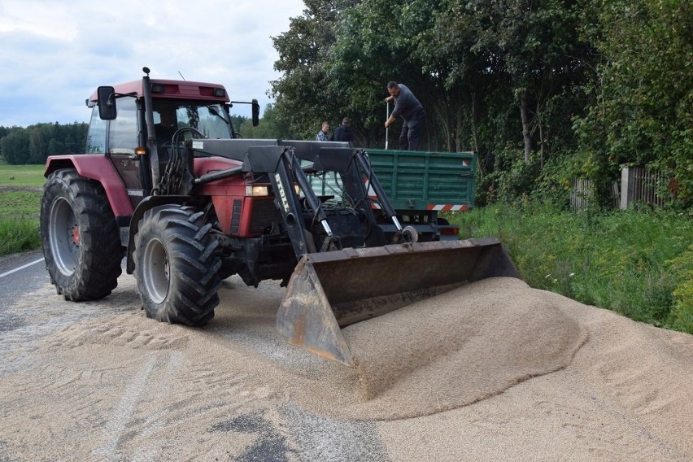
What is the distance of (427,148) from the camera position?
2214 cm

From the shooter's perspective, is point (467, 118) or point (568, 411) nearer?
point (568, 411)

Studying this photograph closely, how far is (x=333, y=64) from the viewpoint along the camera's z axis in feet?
66.6

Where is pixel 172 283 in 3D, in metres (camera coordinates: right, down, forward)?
(-1.55, 0.47, 5.98)

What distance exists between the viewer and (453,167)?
10391mm

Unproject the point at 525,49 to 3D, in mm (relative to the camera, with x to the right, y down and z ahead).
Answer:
(3626, -3692, 13578)

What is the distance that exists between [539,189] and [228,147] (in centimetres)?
927

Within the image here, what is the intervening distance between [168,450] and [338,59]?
17586mm

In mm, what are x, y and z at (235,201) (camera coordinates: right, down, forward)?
(-1051, -281, 6332)

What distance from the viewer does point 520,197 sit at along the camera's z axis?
48.1 ft

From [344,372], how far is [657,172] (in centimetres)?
772

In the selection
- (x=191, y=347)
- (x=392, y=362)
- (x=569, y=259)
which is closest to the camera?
(x=392, y=362)

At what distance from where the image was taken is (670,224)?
9258 millimetres

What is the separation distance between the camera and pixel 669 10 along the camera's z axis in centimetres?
954

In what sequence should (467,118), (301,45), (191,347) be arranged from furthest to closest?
(301,45)
(467,118)
(191,347)

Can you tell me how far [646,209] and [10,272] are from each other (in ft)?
32.8

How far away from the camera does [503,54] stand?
14.8 metres

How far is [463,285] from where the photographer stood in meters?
6.07

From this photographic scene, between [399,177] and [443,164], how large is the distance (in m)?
0.77

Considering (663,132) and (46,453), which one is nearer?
(46,453)

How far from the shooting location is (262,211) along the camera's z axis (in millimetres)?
6254

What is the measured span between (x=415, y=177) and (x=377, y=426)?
657 centimetres

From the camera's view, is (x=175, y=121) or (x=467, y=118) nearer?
(x=175, y=121)
